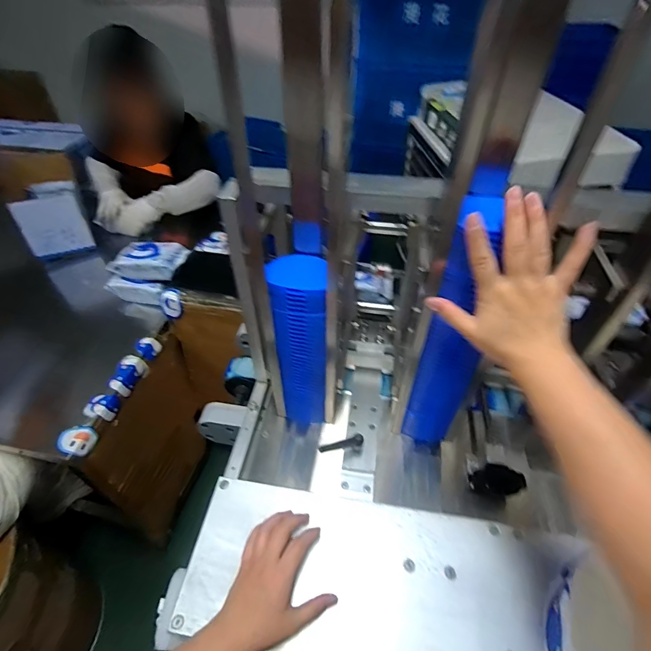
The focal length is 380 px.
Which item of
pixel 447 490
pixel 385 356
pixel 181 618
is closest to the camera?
pixel 181 618

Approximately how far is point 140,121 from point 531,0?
4.590 ft

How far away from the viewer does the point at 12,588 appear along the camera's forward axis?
827mm

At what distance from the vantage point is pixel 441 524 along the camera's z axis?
514 mm

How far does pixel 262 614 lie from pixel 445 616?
21.2 cm

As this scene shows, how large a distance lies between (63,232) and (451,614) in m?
1.411

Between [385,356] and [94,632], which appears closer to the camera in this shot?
[385,356]

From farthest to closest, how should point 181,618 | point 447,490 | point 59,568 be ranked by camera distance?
point 59,568 > point 447,490 > point 181,618

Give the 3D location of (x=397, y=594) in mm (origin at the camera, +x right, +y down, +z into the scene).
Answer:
(87, 326, 466)

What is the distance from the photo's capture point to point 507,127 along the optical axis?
0.377m

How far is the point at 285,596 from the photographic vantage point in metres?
0.419

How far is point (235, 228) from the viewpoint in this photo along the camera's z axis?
45.8 centimetres

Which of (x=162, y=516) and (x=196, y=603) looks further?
(x=162, y=516)

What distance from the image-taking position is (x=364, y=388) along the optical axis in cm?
65.9

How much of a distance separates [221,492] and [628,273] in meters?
0.556

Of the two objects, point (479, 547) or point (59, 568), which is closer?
point (479, 547)

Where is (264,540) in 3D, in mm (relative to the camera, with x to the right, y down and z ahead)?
(-73, 259, 461)

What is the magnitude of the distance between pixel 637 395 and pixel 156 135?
63.28 inches

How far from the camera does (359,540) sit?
50.6 centimetres

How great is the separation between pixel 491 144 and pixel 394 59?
7.435ft

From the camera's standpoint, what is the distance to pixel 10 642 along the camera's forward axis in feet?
2.702

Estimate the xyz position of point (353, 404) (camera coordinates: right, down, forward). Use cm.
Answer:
(4.5, 13.0, 63.2)

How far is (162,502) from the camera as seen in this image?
3.966 feet
